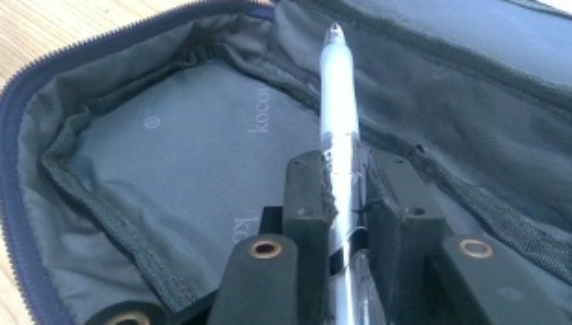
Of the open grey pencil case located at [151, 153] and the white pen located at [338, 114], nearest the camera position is the white pen.
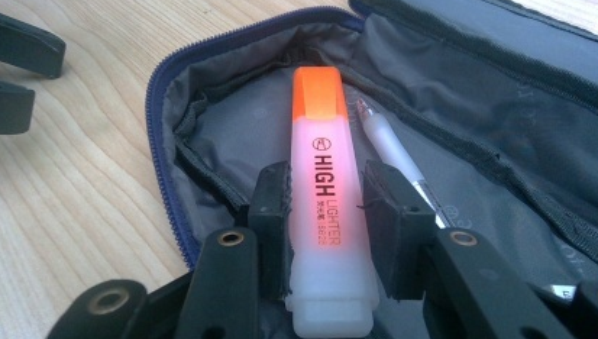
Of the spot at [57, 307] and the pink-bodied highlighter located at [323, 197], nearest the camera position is the pink-bodied highlighter located at [323, 197].
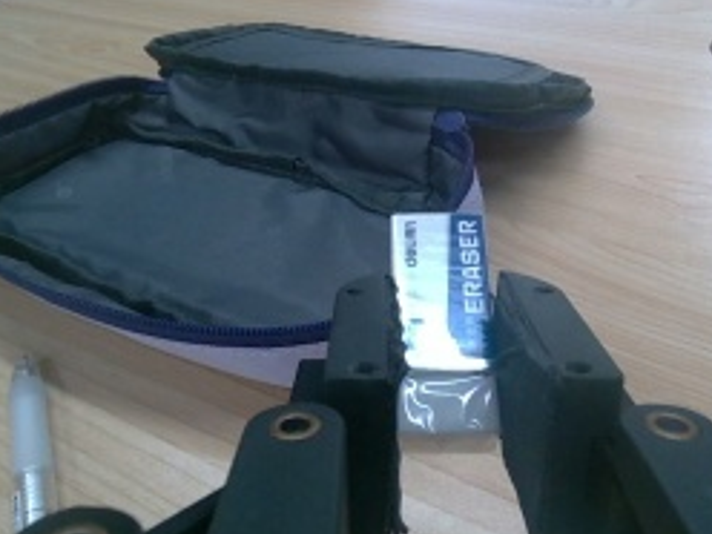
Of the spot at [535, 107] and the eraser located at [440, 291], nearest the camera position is the eraser located at [440, 291].
